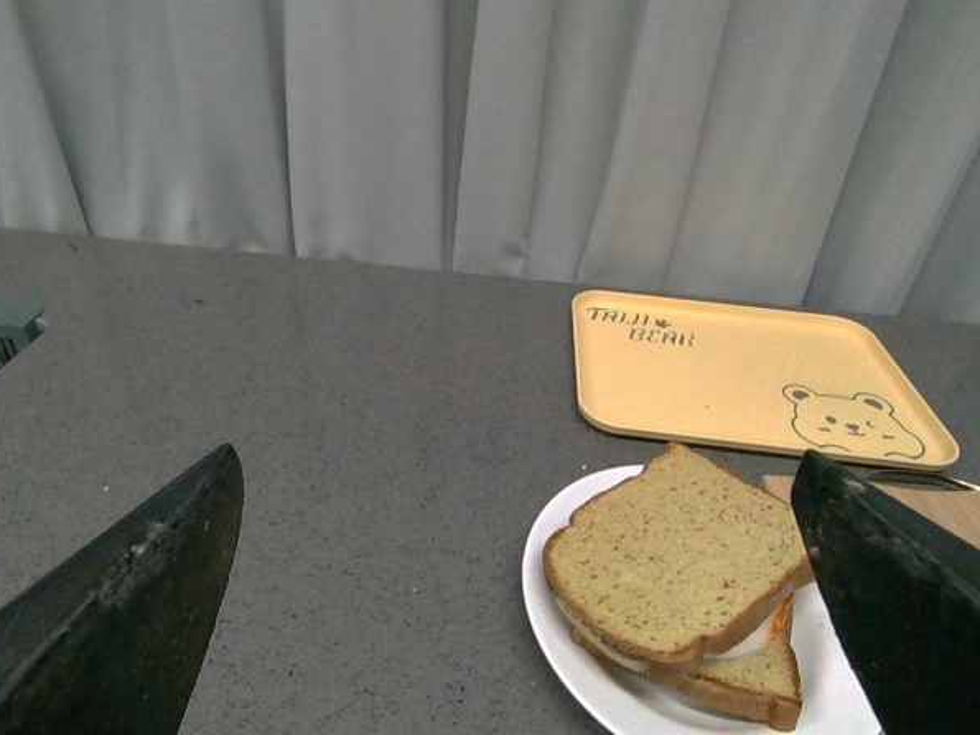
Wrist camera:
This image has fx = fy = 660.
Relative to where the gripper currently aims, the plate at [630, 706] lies 7.8 cm right and 24.9 cm down.
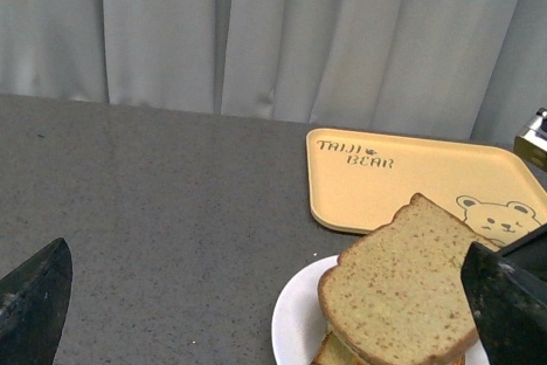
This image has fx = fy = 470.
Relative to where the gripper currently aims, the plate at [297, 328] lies 5.3 cm right and 23.6 cm down.
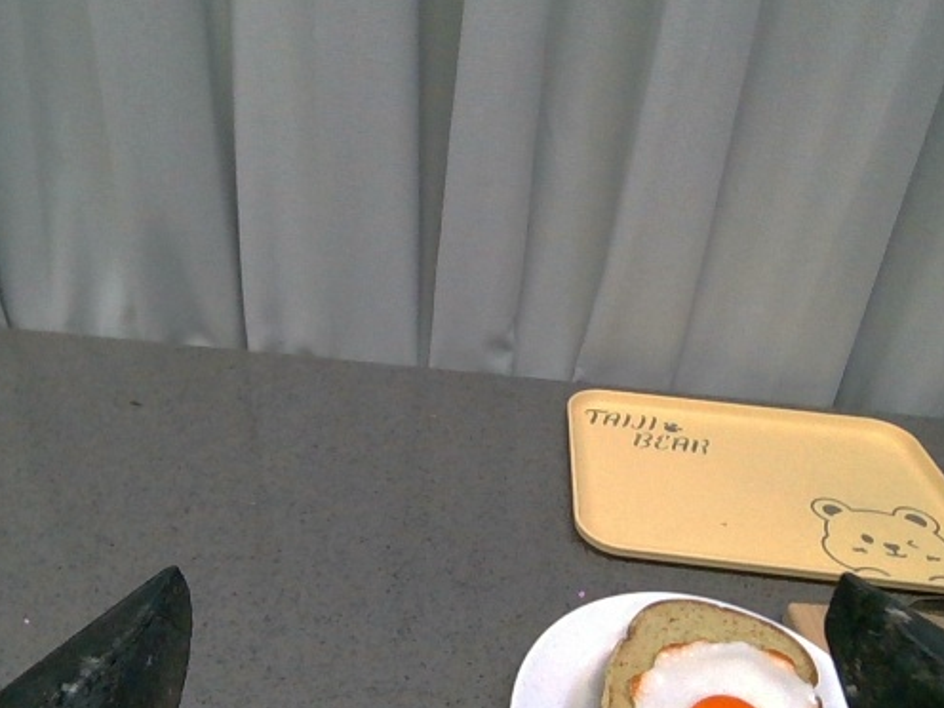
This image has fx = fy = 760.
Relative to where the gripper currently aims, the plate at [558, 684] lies 5.7 cm right and 24.1 cm down.
